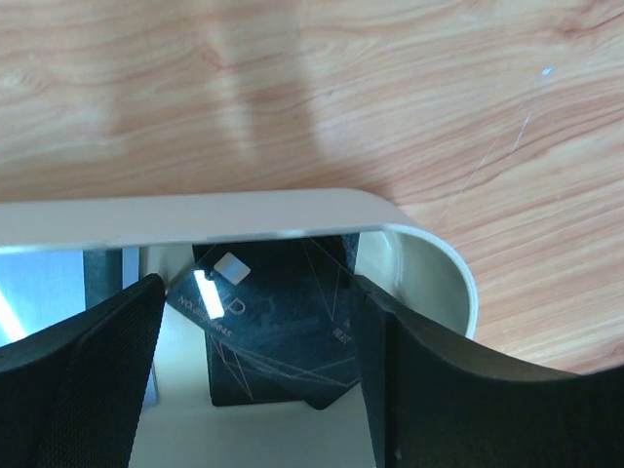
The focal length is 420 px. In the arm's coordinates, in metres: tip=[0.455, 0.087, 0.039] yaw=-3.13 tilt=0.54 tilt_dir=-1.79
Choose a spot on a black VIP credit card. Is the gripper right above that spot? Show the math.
Black VIP credit card: pixel (260, 292)
Going straight down, the gripper lands at: (253, 275)
Offset right in the image ≈ 0.002 m
Offset up in the image ≈ -0.007 m
Image right, in the arm's axes = (cos(yaw), sin(yaw)) = (cos(-3.13), sin(-3.13)) = (-1.000, -0.012)
Image up, in the arm's axes = (-sin(yaw), cos(yaw)) = (0.012, -1.000)
Move = offset right × image right + offset up × image up = 0.002 × (-1.000, -0.012) + (-0.007) × (0.012, -1.000) = (-0.002, 0.007) m
Goal = tip + move = (0.455, 0.087) + (-0.002, 0.007) = (0.453, 0.094) m
Length of the move = √((-0.002)² + 0.007²) = 0.007 m
Lined up (within 0.02 m)? 0.007 < 0.02, so yes
